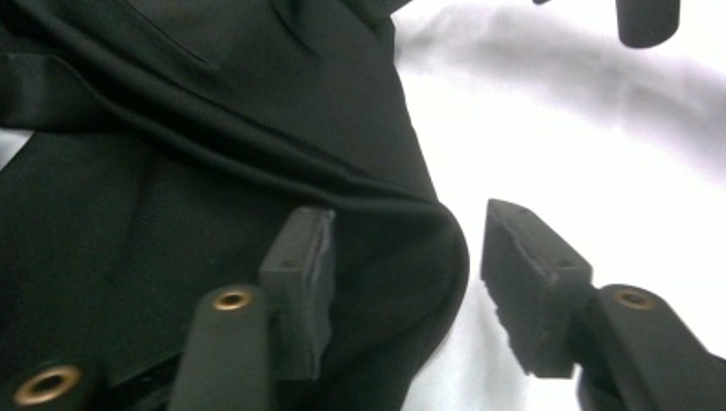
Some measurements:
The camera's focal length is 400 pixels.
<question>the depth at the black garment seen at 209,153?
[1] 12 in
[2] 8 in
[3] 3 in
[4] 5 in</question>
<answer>4</answer>
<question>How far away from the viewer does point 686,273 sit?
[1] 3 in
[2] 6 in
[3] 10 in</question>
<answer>2</answer>
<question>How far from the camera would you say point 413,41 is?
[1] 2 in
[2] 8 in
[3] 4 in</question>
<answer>2</answer>
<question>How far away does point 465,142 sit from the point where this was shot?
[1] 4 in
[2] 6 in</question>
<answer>2</answer>
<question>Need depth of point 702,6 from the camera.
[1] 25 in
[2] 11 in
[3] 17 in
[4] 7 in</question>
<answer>2</answer>
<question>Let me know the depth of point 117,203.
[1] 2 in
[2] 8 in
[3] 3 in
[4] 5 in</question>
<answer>4</answer>
